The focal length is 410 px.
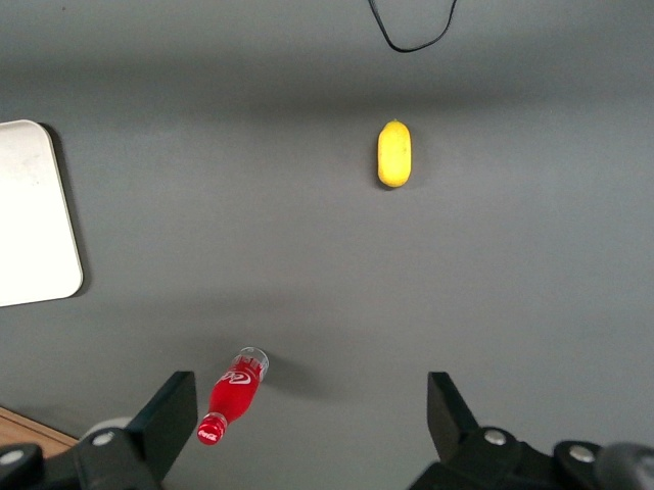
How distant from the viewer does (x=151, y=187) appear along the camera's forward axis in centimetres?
57.5

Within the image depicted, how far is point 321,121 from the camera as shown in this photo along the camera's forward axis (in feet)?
1.821

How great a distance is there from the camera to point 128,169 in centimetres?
57.3

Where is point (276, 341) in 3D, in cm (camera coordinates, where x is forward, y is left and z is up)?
(60.4, 8.5, -14.9)

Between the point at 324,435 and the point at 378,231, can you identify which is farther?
the point at 324,435

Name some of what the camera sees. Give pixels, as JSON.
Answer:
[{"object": "tray", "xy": [31, 214]}]

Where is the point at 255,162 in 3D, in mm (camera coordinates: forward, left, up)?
(565, 108, 111)

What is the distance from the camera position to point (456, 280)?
0.582 m

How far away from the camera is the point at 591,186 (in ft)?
1.834

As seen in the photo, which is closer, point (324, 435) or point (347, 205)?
point (347, 205)

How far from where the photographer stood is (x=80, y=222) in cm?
58.6

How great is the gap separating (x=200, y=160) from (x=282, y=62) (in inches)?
6.85

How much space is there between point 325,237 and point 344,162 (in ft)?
0.354

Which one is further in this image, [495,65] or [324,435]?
[324,435]

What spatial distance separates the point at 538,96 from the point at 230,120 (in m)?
0.415

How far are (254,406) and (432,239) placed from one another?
36.8cm

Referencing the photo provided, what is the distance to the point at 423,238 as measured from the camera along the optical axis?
0.573 m

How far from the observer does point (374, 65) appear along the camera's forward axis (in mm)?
542
